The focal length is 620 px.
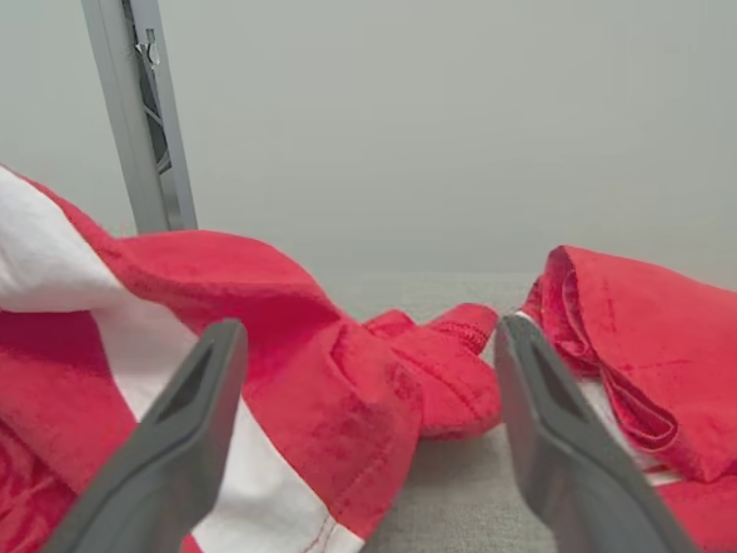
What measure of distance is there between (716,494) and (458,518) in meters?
0.094

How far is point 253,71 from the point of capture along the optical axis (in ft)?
2.208

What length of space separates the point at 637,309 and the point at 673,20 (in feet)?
1.459

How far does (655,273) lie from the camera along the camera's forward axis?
0.328m

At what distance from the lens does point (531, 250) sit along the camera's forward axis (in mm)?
743

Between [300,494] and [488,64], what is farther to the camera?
[488,64]

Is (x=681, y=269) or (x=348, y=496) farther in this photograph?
(x=681, y=269)

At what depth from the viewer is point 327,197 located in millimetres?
735

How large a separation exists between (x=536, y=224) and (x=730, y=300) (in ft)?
1.373

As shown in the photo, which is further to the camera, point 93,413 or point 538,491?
point 93,413

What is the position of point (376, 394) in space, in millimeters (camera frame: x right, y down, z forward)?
(2, 39, 204)

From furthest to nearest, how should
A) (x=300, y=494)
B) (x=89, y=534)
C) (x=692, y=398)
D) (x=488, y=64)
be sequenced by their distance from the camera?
(x=488, y=64)
(x=692, y=398)
(x=300, y=494)
(x=89, y=534)

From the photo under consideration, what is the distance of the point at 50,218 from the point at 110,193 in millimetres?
587

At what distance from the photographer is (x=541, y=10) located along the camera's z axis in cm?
62.2

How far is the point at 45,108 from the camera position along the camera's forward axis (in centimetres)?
69.4

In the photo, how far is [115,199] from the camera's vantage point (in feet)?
2.437

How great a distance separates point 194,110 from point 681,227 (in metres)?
0.570

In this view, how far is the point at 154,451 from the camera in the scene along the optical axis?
0.078 meters

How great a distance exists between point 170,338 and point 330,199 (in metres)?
0.538

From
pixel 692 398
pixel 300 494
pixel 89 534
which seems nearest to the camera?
pixel 89 534

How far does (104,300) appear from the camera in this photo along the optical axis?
0.201 m

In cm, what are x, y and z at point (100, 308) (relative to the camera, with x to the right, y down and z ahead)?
(-8.9, 1.1, 20.5)

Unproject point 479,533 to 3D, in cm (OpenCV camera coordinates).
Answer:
(4.1, 9.5, 22.8)
